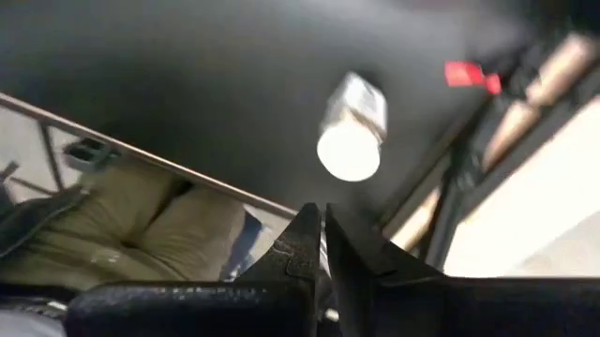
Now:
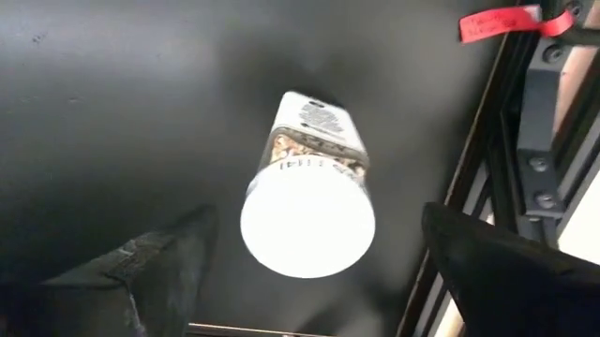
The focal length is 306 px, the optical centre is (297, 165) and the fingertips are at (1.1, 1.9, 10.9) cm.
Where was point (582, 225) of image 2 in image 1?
[498, 205]
